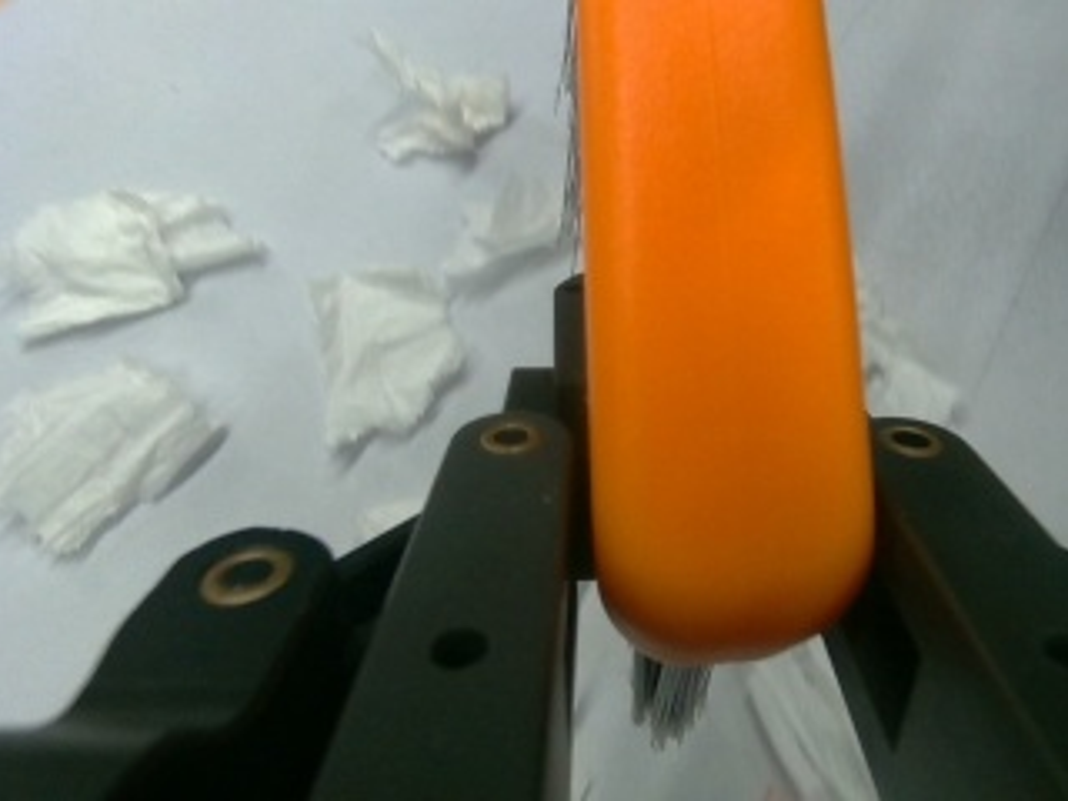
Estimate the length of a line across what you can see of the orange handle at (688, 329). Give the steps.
Physical size ≈ 2.7 cm
Edge pixels: (590, 334), (856, 323)
Size in the image = √((856 − 590)² + (334 − 323)²) = 266 px
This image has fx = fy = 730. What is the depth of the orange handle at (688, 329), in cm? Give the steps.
Depth = focal length × physical size ÷ size in the image = 730 × 2.7 ÷ 266 = 7.4 cm
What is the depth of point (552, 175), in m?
0.233
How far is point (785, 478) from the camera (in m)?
0.070
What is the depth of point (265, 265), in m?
0.218
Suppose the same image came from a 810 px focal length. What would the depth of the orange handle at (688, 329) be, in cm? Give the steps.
Depth = focal length × physical size ÷ size in the image = 810 × 2.7 ÷ 266 = 8.2 cm
